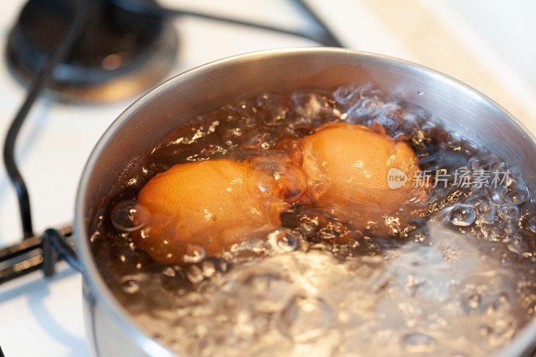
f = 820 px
What's the camera depth reading for the brown egg at (204, 209), in metres? Just the number.
Answer: 0.276
What distance separates the water bubble at (304, 318) from the brown egg at (204, 209), in metres? Just the number.
Answer: 0.055
I'm about to grab the water bubble at (304, 318). How wide is it, in metres? Just the number.
Answer: 0.017
